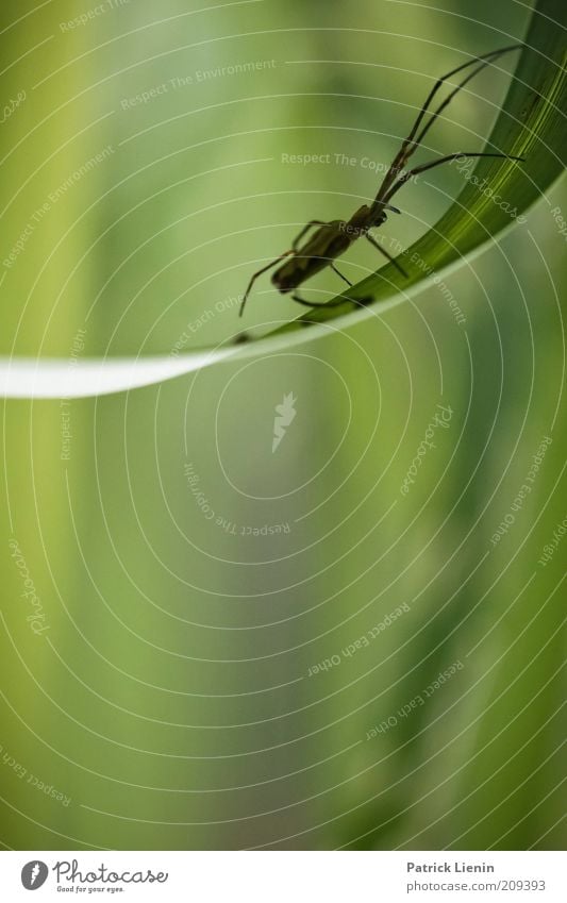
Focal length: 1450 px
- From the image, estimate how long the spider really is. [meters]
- around 0.028 m
